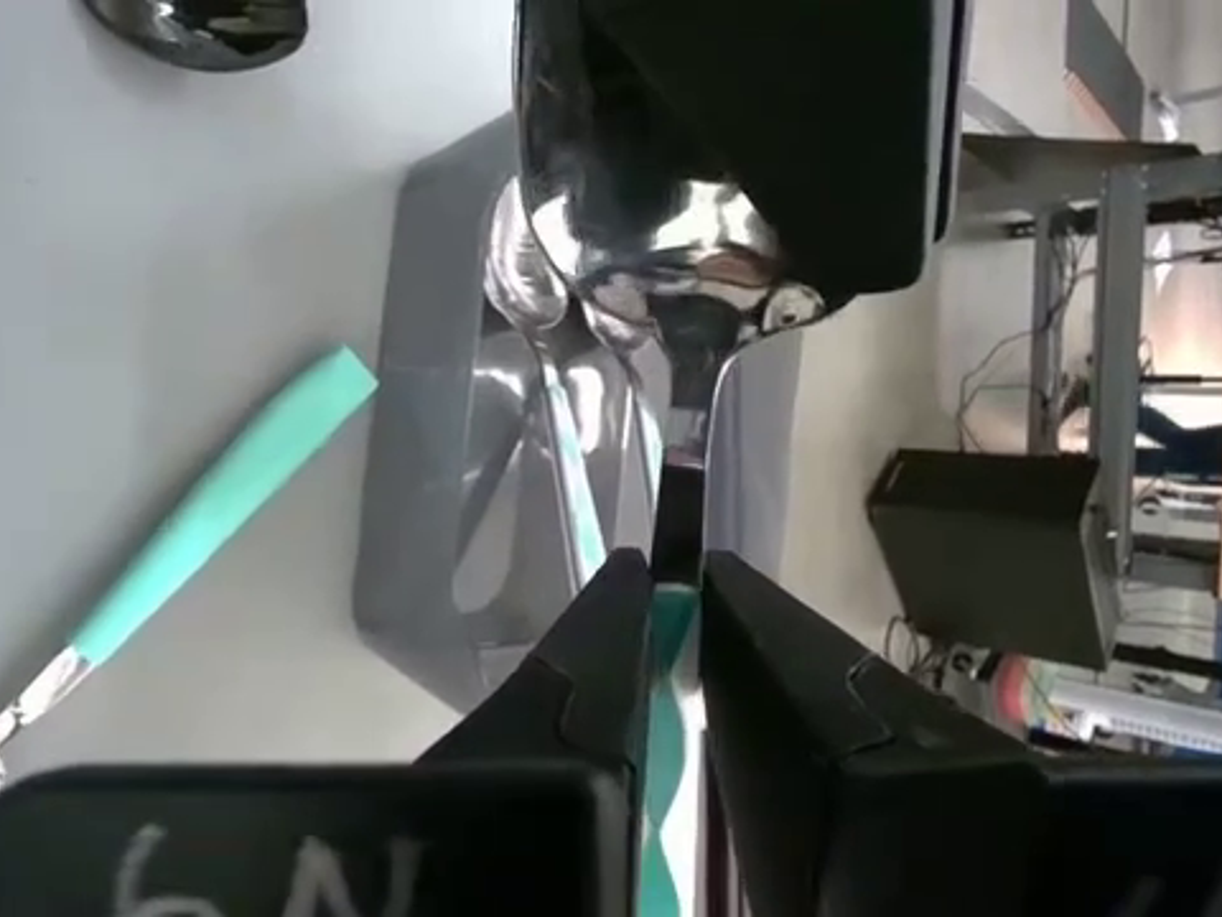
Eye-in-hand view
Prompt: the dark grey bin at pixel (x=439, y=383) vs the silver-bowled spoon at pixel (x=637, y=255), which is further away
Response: the dark grey bin

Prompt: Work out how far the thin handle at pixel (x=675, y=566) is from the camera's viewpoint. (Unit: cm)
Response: 10.5 centimetres

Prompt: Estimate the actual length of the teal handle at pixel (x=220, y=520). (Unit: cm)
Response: 10.7 centimetres

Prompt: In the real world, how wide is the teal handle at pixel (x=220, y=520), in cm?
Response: 1.6 centimetres

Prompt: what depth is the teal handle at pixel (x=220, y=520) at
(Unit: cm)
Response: 22.8 centimetres

